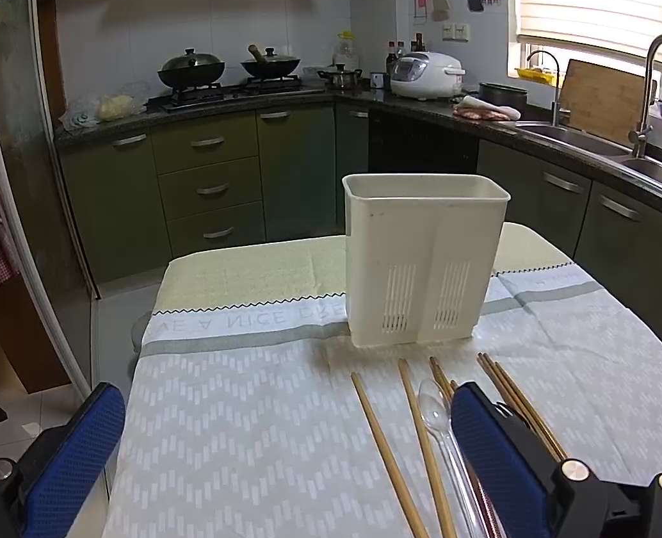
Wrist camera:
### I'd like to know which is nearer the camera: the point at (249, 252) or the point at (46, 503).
Between the point at (249, 252) and the point at (46, 503), the one closer to the camera is the point at (46, 503).

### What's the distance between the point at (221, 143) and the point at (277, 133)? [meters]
A straight line from the point at (221, 143) to the point at (277, 133) would be 0.26 meters long.

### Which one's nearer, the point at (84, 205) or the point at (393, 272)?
Between the point at (84, 205) and the point at (393, 272), the lens is nearest to the point at (393, 272).

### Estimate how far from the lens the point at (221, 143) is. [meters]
The estimated depth of the point at (221, 143) from the camera is 1.62 meters.

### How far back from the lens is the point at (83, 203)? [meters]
From where the picture was taken, the point at (83, 203) is about 1.42 meters away.

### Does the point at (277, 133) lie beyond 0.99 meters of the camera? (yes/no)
Yes.

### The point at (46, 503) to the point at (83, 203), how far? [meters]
Straight-line distance, the point at (46, 503) to the point at (83, 203): 1.72 meters.

